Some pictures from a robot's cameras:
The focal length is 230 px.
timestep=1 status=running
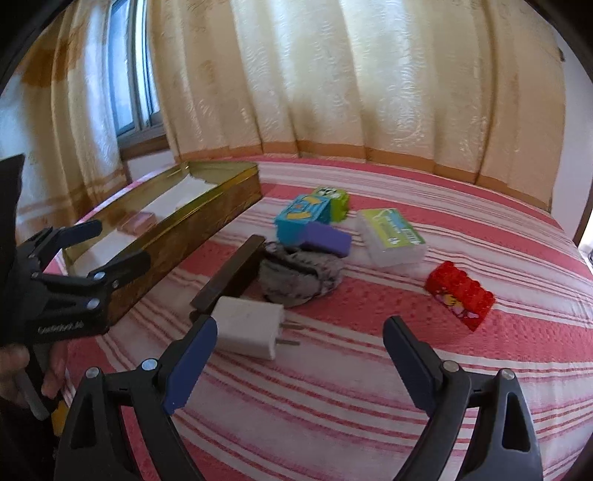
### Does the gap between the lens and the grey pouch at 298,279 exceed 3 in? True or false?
true

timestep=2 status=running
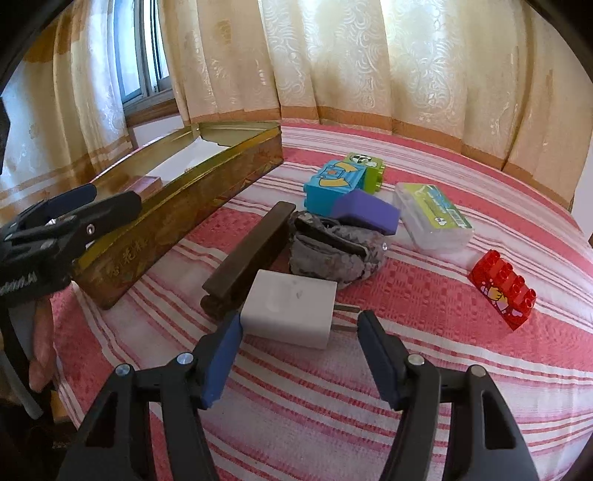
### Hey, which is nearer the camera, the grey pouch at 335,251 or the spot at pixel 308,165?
It's the grey pouch at 335,251.

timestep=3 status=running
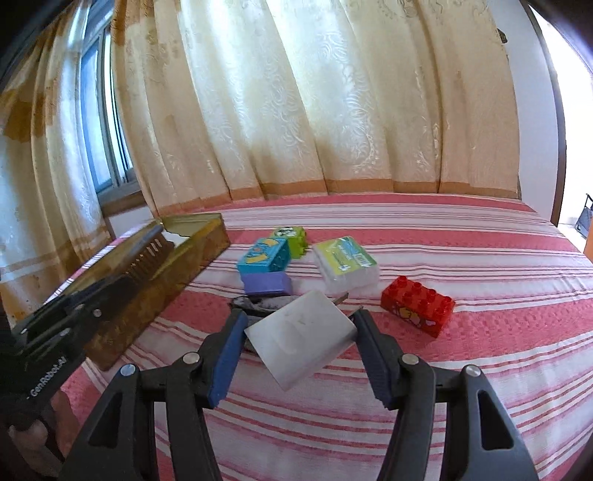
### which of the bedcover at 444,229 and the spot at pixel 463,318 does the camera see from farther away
The bedcover at 444,229 is deeper.

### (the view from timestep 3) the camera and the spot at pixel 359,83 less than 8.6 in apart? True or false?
false

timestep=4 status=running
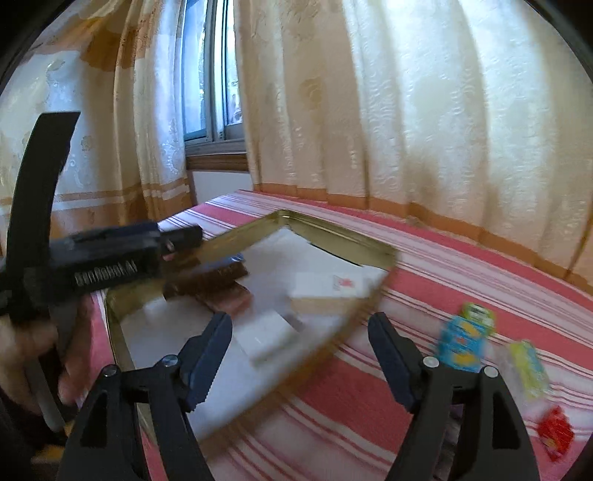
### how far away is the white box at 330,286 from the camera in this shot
About 8.8 in from the camera.

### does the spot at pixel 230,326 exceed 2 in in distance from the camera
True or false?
true

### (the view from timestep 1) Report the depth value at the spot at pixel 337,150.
That's 18.2 in.

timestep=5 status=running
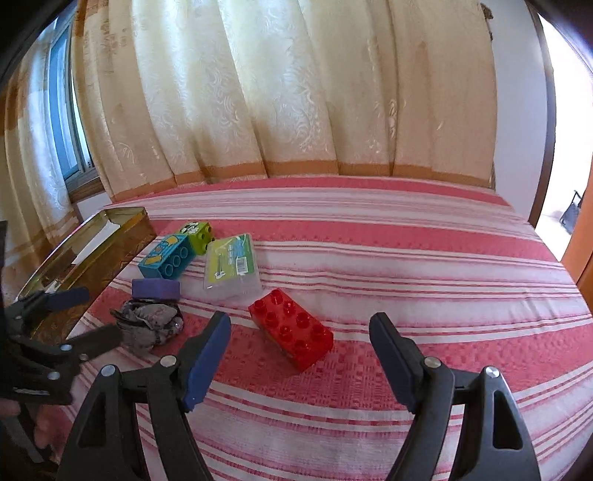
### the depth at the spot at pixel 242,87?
Around 13.7 in.

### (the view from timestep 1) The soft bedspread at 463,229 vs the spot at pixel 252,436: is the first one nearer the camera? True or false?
false

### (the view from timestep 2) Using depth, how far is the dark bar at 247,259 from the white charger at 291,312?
Straight line: 1.8 in.

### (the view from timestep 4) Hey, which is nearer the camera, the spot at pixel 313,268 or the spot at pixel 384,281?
The spot at pixel 384,281 is nearer the lens.

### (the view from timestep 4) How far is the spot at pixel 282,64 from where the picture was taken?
Looks like 14.5 in.

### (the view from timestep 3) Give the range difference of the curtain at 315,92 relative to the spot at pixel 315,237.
Roughly 2.2 in.

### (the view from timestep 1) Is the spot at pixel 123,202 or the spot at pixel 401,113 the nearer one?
The spot at pixel 123,202 is in front.

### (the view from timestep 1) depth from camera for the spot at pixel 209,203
Depth: 9.7 in.

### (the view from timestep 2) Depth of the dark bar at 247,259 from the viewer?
5.4 in, roughly.

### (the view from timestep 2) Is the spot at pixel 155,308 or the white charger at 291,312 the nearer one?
Pretty sure it's the white charger at 291,312.

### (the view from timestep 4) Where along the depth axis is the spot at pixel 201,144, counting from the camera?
Around 32.5 in.

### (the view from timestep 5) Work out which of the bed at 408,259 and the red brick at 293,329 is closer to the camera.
Pretty sure it's the red brick.

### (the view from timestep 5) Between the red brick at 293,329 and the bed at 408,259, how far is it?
Roughly 5.8 in in a straight line.

